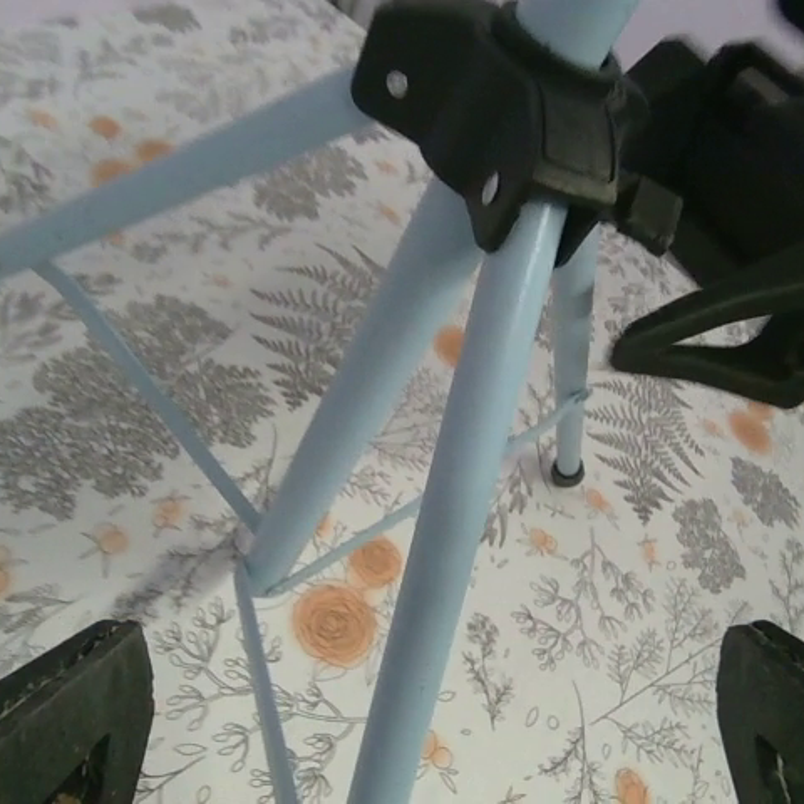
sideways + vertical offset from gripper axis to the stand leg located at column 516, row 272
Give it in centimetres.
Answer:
Right: 1.5 cm, up: 3.4 cm
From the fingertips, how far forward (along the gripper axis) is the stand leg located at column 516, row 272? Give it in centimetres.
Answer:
Approx. 6.7 cm
